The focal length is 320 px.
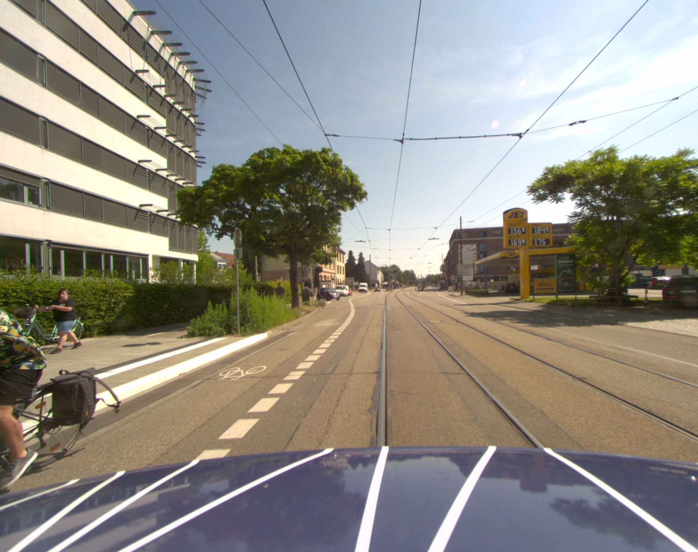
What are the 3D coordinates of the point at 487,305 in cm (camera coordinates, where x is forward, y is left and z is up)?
(2301, -1074, -225)

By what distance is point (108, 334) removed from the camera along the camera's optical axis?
11279 millimetres

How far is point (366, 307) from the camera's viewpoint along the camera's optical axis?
24384 millimetres

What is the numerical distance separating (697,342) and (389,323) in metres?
9.57

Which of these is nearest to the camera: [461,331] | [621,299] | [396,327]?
[461,331]

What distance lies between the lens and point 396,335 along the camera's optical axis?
10.2 metres

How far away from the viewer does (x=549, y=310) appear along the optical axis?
55.1ft

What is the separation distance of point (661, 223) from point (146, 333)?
22516 millimetres

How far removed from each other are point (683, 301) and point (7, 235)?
31120mm

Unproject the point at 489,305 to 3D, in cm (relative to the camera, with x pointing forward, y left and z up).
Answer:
(2299, -1090, -225)

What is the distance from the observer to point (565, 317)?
45.1ft

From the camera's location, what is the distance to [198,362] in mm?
7444

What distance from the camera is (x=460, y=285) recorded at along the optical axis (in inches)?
2825

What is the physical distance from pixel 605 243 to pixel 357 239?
104ft

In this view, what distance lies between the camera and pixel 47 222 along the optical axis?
18003mm

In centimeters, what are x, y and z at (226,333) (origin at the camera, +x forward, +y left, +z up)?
(1059, 380, -185)

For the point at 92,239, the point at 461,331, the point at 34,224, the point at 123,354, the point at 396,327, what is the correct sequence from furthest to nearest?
the point at 92,239 > the point at 34,224 > the point at 396,327 > the point at 461,331 > the point at 123,354

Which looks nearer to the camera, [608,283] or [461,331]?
[461,331]

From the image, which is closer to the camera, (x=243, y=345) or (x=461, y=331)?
(x=243, y=345)

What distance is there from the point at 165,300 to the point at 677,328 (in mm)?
19083

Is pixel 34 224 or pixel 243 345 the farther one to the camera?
pixel 34 224

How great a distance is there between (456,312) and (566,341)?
970cm

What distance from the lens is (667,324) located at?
10.2 meters
